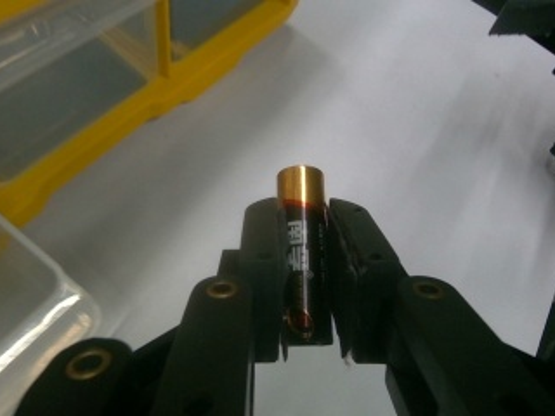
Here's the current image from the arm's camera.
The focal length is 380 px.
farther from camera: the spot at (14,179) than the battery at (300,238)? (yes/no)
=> yes
